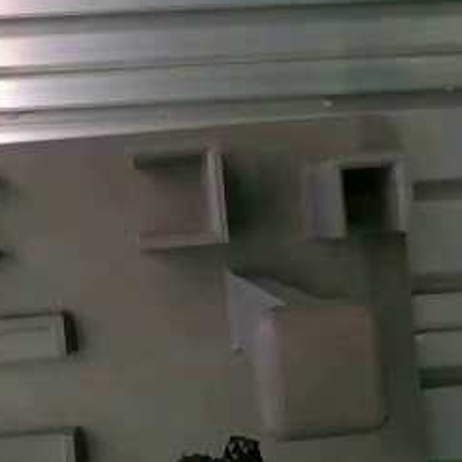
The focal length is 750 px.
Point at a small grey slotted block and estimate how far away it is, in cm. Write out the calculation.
Position in the image: (317, 349)
Endpoints: (254, 357), (381, 343)
Apparent size = sqrt((381 - 254)**2 + (357 - 343)**2) = 128 px
True size ~ 2.9 cm
Depth = focal length * true size / apparent size = 750 * 2.9 / 128 = 17.0 cm
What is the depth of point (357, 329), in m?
0.17
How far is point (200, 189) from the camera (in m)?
0.31
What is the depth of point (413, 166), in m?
0.32
